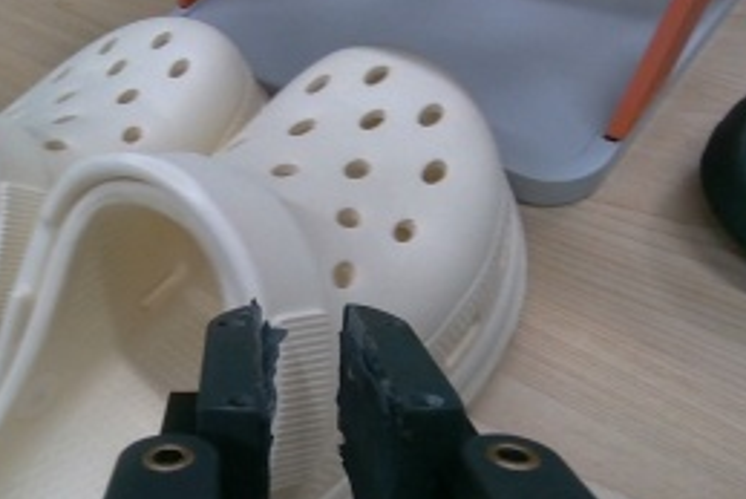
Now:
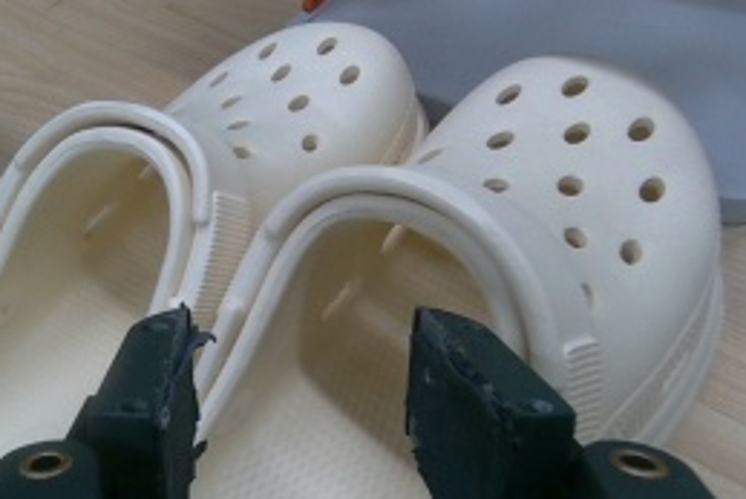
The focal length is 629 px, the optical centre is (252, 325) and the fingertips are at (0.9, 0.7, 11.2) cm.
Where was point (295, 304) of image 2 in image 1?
[92, 288]
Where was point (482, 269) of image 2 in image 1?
[209, 247]
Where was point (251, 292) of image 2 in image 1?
[36, 278]
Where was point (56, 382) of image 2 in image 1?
out of view
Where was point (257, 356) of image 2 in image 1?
[51, 340]
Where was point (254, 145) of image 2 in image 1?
[74, 138]
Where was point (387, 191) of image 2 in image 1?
[134, 177]
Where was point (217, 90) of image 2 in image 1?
[57, 85]
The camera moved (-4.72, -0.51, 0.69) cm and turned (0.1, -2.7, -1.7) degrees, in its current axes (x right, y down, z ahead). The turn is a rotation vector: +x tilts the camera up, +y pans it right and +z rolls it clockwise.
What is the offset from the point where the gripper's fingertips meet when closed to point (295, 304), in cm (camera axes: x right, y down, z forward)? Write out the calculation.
Match in image 1: (92, 288)
Lens distortion: small
With the camera's turn undone = (92, 288) rotated by (-0.1, 2.7, 1.7) degrees = (124, 285)
Shift in x = 124 − 295 = -171 px
Pixels from centre = 124 − 252 = -128 px
Depth = (focal length × move right − pixels from centre × move ahead) / shift = (629 × (-4.72) − (-128) × 0.69) / (-171) = (-2968.88 − (-88.32)) / (-171) = -2880.56 / (-171) = 16.8 cm
Right of the camera = (x − centre x) × depth / focal length = (295 − 252) × 16.8 / 629 = 1.1 cm
Down from the camera = (y − centre y) × depth / focal length = (304 − 325) × 16.8 / 629 = -0.6 cm
From the fingertips = (right, down, depth) − fingertips = (1.1, -0.6, 16.8) − (0.9, 0.7, 11.2) = (0.2, -1.3, 5.6) cm
Would the fingertips close on that exact spot? no
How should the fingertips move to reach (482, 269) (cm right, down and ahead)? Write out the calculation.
Match in image 1: (209, 247)
Lens distortion: small
With the camera's turn undone = (209, 247) rotated by (-0.1, 2.7, 1.7) degrees = (241, 247)
Shift in x = 241 − 482 = -241 px
Pixels from centre = 241 − 252 = -11 px
Depth = (focal length × move right − pixels from centre × move ahead) / shift = (629 × (-4.72) − (-11) × 0.69) / (-241) = (-2968.88 − (-7.59)) / (-241) = -2961.29 / (-241) = 12.3 cm
Right of the camera = (x − centre x) × depth / focal length = (482 − 252) × 12.3 / 629 = 4.5 cm
Down from the camera = (y − centre y) × depth / focal length = (269 − 325) × 12.3 / 629 = -1.1 cm
From the fingertips = (right, down, depth) − fingertips = (4.5, -1.1, 12.3) − (0.9, 0.7, 11.2) = (3.6, -1.8, 1.1) cm
Would the fingertips close on that exact spot? no
